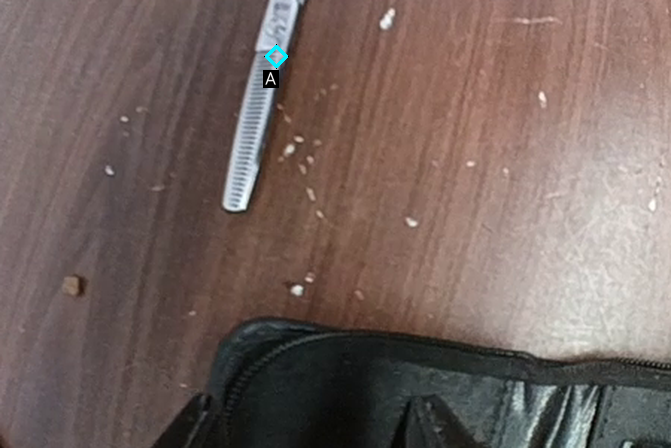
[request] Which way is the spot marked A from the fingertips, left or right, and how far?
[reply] Left by 15 millimeters
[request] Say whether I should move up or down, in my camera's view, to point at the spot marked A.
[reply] Up
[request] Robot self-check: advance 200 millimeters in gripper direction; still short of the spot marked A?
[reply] No
